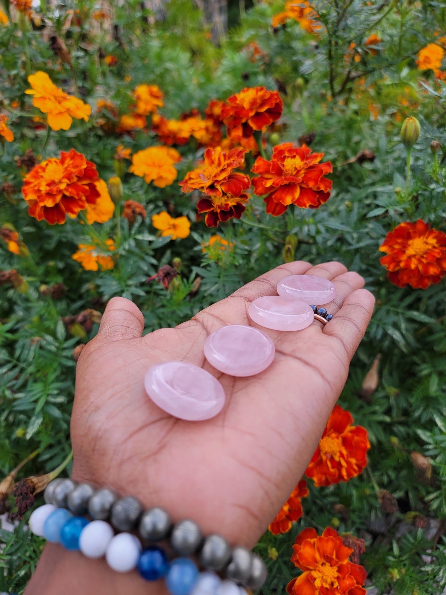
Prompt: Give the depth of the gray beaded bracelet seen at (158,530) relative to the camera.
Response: 4.8 inches

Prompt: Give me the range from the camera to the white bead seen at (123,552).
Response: 4.9 inches

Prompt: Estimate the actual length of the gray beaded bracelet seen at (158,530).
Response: 2.5 inches

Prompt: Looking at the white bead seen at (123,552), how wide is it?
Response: 0.3 inches

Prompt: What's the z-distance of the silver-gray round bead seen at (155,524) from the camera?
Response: 4.8 inches

